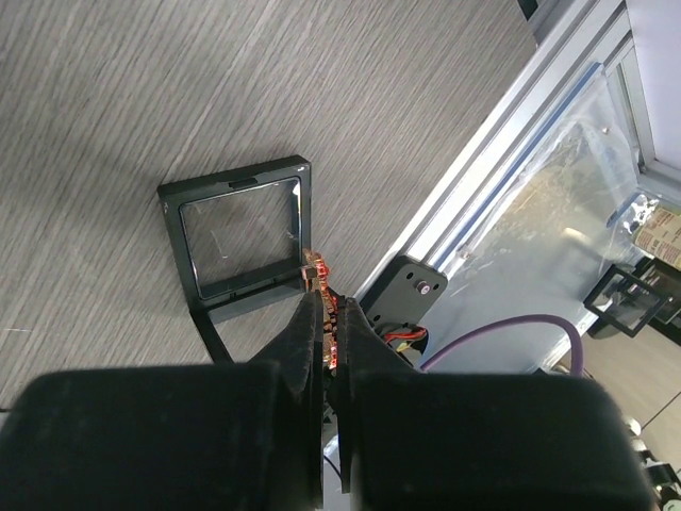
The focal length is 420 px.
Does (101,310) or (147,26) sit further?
(101,310)

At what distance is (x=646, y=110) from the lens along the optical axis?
374 mm

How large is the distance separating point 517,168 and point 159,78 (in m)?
0.252

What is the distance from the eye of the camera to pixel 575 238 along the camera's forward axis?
0.448 m

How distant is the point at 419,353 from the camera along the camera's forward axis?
0.384 meters

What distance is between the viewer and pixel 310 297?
13.8 centimetres

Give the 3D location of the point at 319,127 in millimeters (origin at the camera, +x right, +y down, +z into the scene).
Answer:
(-11, -62, 201)

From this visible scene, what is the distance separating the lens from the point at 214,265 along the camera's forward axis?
8.16 inches

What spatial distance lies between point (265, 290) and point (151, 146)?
9.4 cm

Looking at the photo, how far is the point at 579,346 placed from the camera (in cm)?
28.6

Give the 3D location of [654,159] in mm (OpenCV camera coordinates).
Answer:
(335, -103, 441)

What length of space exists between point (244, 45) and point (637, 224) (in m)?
0.540

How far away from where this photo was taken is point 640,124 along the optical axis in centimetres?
38.5

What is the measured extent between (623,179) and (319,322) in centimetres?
44.3

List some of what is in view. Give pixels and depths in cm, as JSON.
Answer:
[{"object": "wood-grain table", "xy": [129, 106], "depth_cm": 15.3}]

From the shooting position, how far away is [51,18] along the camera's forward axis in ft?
0.423

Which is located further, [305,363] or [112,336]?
[112,336]

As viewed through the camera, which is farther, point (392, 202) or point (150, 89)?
point (392, 202)
